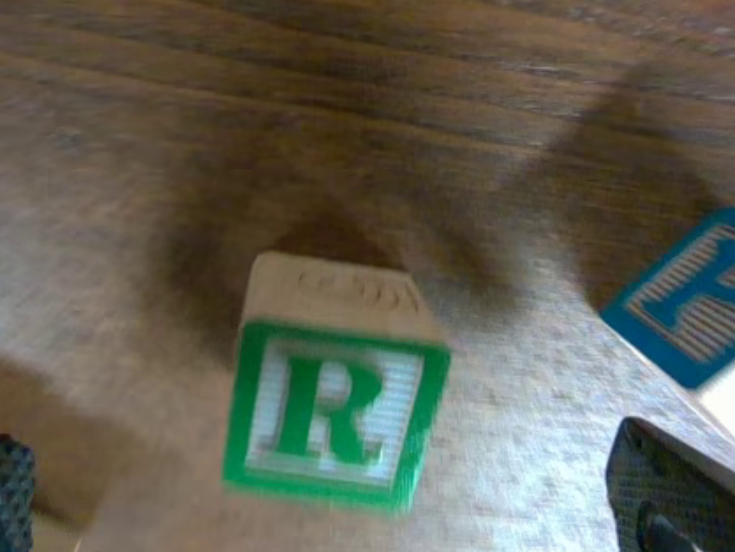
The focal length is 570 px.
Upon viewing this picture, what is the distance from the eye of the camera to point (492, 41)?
98 millimetres

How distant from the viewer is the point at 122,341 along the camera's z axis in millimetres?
109

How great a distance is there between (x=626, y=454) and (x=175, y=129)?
0.09 m

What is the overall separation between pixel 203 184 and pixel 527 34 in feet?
0.20

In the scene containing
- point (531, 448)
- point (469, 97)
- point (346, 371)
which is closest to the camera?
point (346, 371)

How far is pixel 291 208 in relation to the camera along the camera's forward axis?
104 mm

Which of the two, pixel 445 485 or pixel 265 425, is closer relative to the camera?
pixel 265 425

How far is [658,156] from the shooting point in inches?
4.27

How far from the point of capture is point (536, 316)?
117 mm

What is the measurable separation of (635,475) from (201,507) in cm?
8.6

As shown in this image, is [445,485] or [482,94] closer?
[482,94]

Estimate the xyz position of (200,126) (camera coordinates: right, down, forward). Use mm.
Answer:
(-29, -26, 97)

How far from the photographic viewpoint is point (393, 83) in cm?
9.9

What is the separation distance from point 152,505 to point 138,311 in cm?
4.7

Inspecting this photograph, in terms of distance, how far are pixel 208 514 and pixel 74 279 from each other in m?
0.06

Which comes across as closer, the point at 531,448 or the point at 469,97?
the point at 469,97

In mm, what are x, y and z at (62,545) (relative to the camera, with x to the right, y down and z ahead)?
(-67, 59, 119)

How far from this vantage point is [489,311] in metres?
0.12

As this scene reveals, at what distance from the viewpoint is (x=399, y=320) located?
0.284ft

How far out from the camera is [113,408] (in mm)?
114

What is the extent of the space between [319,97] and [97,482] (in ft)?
0.31

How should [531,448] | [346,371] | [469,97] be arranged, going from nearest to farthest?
[346,371], [469,97], [531,448]

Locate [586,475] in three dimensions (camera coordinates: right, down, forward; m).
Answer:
(0.047, 0.043, 0.131)
